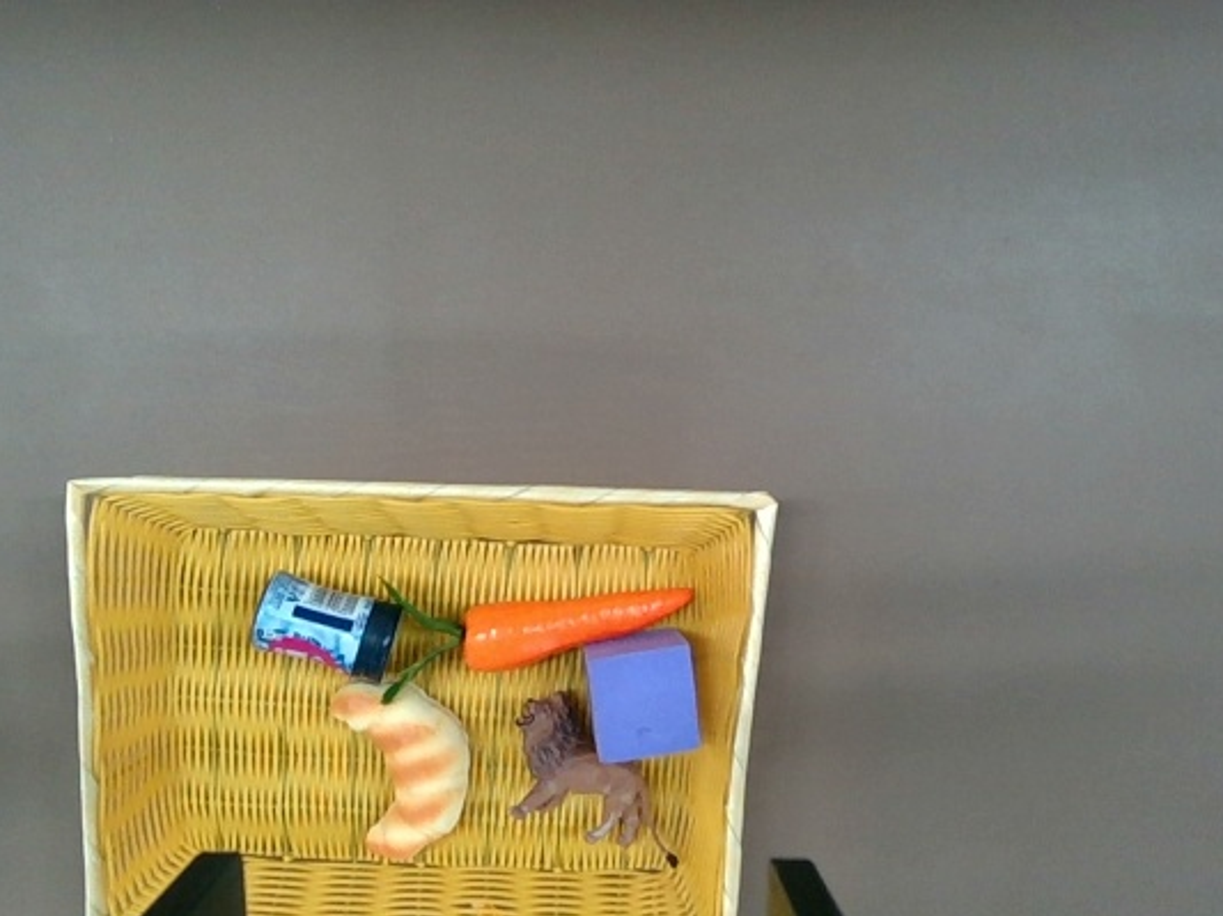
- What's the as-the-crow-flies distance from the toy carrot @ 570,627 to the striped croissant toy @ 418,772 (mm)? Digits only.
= 126
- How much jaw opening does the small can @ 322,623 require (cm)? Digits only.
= 4.1
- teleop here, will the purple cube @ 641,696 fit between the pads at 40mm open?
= No.
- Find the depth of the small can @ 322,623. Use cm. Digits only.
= 51.1
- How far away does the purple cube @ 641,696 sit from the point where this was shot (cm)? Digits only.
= 50.7
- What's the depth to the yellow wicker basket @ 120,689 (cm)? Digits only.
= 52.4
